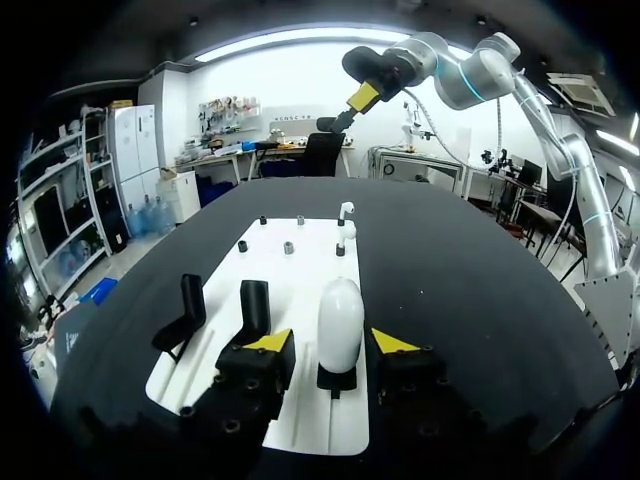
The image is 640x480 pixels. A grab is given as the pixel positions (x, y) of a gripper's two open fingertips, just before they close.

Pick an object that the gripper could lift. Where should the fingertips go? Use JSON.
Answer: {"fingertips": [[297, 343], [380, 347]]}

